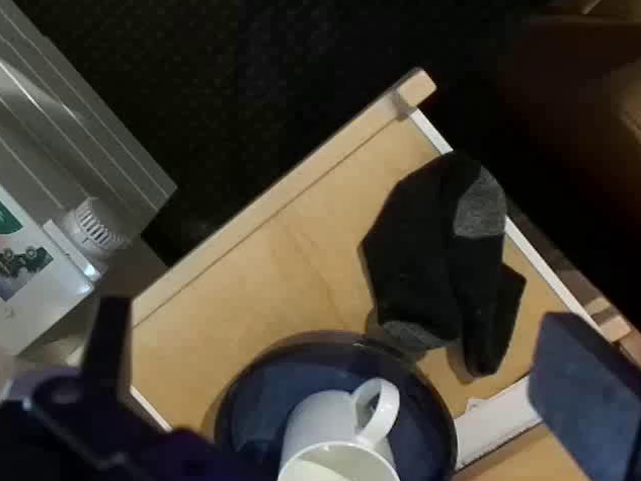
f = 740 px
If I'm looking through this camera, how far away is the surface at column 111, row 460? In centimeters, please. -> Estimated at 9.0 centimeters.
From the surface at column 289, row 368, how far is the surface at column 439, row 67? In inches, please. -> approx 32.0 inches
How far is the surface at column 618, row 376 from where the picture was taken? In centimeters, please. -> It's roughly 14.0 centimeters from the lens.
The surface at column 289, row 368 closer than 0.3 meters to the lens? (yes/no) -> no
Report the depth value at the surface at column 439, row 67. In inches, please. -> About 50.2 inches.
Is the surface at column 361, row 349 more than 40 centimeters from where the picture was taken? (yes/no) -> yes
